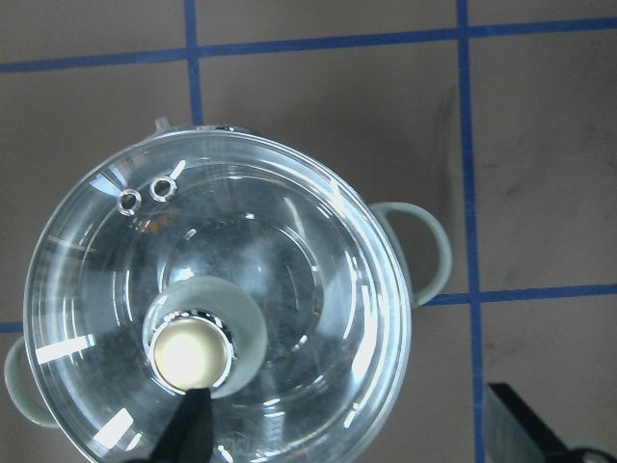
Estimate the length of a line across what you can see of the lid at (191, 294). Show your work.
Real size ~ 24.6 cm
Opposite edges: (26, 292), (408, 297)
Apparent size = sqrt((408 - 26)**2 + (297 - 292)**2) = 382 px
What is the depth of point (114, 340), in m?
0.314
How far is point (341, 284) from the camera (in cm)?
31.8
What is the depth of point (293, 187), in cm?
29.7
